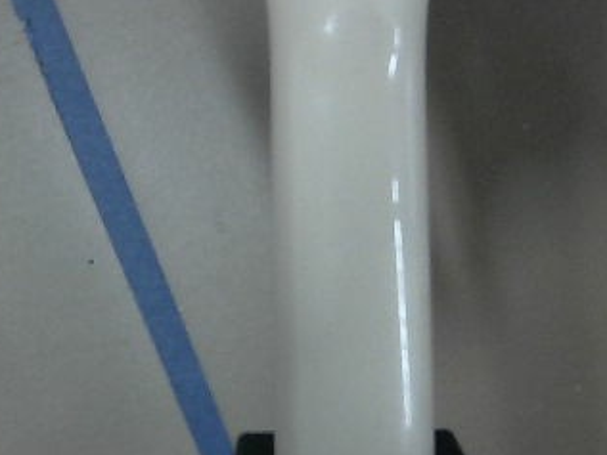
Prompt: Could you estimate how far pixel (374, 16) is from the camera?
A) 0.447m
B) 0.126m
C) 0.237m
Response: B)

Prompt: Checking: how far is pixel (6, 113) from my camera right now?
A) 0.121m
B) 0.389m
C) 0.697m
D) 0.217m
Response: D)

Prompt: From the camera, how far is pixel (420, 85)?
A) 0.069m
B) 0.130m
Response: B)

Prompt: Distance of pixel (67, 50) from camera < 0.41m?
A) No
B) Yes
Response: B)

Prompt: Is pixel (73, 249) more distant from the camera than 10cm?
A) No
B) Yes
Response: B)

